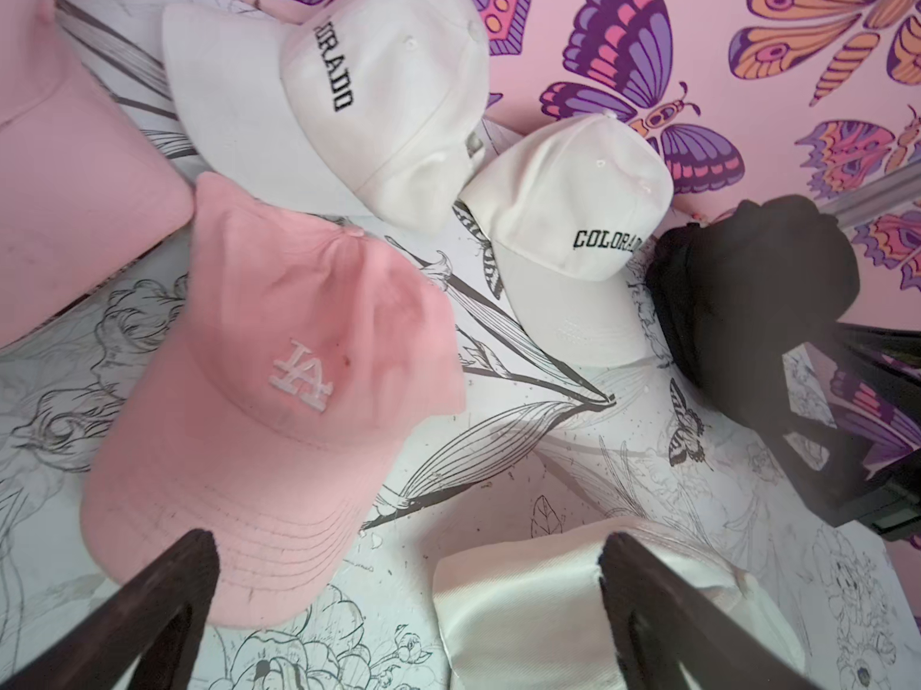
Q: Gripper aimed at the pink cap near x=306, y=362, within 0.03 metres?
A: No
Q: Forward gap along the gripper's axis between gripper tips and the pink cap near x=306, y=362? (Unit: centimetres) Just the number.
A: 10.9
